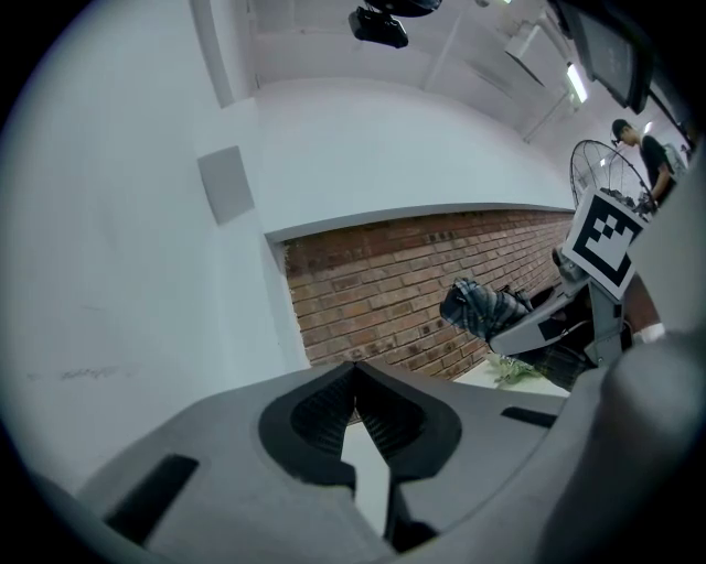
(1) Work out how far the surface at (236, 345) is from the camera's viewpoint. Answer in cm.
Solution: Around 39.5 cm.
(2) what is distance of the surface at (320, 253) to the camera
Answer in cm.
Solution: Around 71.4 cm.
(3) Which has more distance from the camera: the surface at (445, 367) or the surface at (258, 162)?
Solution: The surface at (445, 367).
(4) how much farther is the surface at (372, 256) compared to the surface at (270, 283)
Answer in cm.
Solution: Around 24.9 cm.
